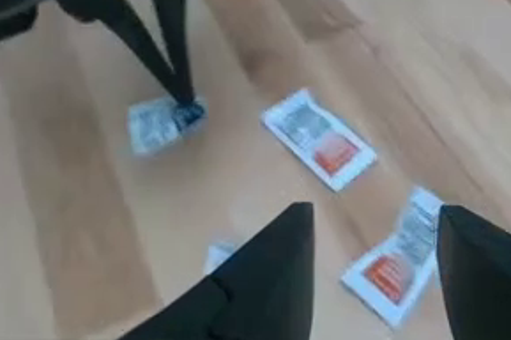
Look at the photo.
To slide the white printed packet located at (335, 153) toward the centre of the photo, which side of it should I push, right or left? right
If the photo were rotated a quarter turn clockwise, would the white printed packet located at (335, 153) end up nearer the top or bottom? bottom
